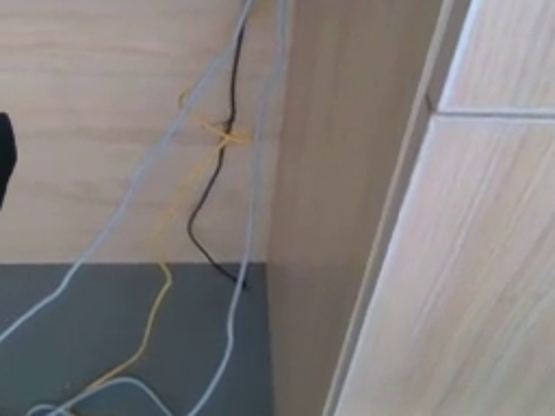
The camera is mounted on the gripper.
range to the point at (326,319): 647 millimetres
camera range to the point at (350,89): 539 millimetres
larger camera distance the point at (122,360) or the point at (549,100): the point at (122,360)
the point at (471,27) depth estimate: 322 millimetres
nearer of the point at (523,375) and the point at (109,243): the point at (523,375)
